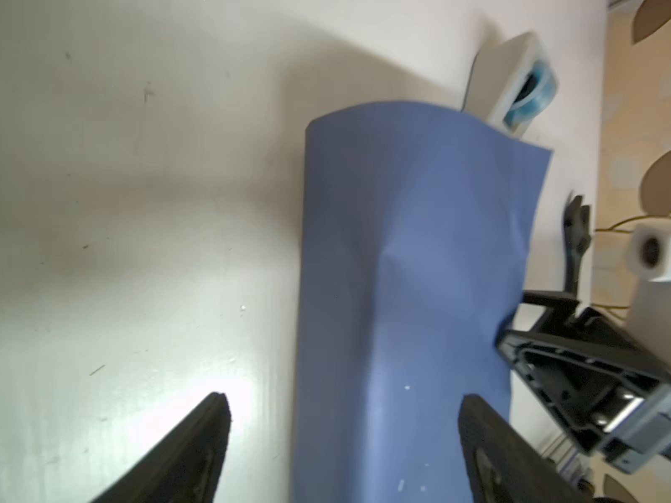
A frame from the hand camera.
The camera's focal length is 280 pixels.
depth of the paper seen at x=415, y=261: 13 cm
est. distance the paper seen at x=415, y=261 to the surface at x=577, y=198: 44 cm
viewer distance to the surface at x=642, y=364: 16 cm
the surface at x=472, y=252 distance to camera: 15 cm
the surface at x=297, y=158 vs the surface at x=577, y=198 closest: the surface at x=297, y=158
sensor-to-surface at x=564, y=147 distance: 40 cm
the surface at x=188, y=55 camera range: 15 cm
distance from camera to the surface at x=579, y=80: 42 cm
